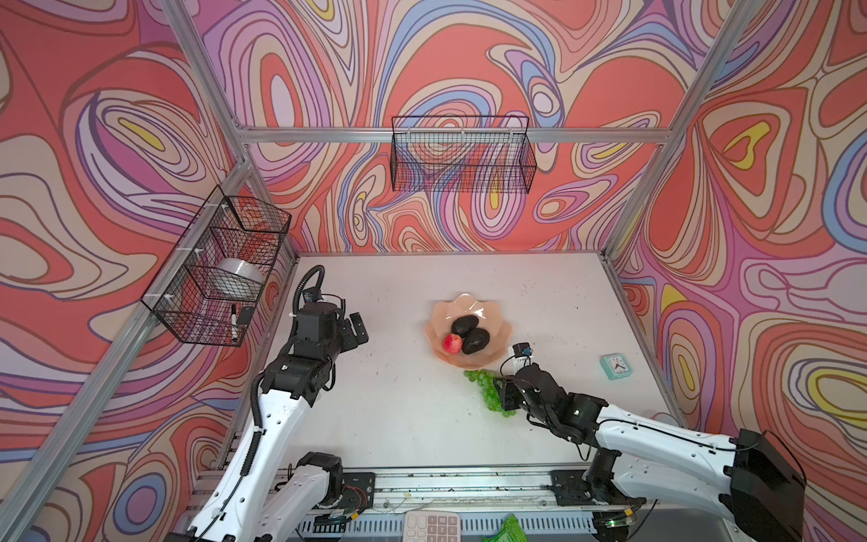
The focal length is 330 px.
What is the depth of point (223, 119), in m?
0.85
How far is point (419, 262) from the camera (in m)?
1.25
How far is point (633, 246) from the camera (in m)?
1.14
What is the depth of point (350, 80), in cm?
83.9
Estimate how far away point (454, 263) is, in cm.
125.7
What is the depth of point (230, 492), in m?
0.40
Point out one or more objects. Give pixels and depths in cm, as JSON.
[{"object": "silver tape roll", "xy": [243, 267], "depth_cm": 75.2}]
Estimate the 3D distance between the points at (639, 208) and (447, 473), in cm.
100.8
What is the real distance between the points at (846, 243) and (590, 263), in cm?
70.6
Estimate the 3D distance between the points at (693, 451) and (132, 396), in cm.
93.4
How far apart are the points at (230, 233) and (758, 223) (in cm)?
114.7
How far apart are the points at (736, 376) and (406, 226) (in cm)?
99.1
